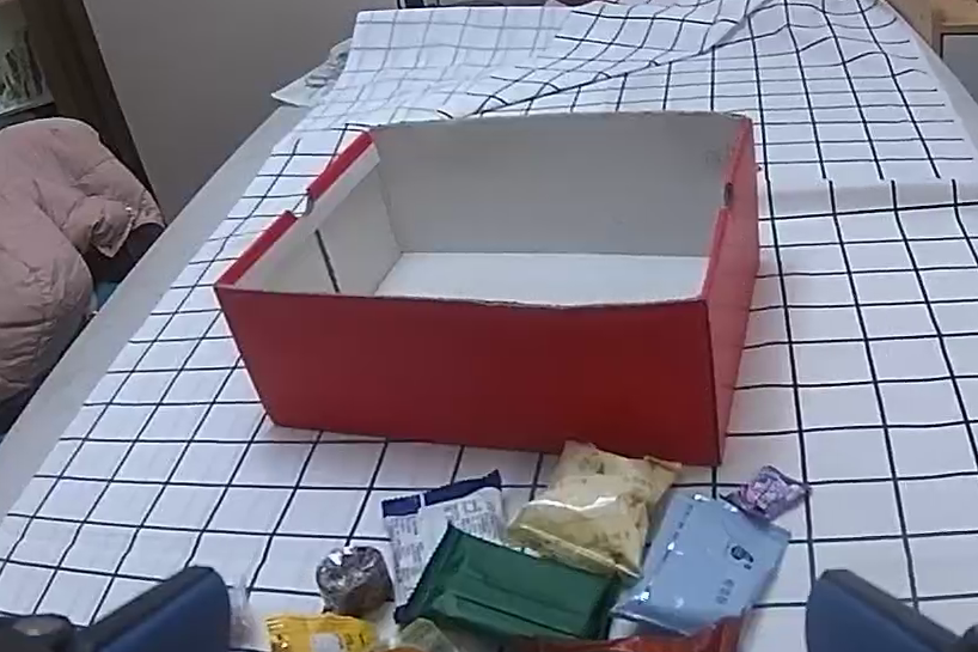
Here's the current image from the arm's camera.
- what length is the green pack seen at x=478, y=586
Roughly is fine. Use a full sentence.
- Taking its longest dimension, the green pack seen at x=478, y=586 measures about 9 centimeters.
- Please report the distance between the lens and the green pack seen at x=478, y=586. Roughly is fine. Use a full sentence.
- From where the picture was taken, the green pack seen at x=478, y=586 is about 40 centimeters away.
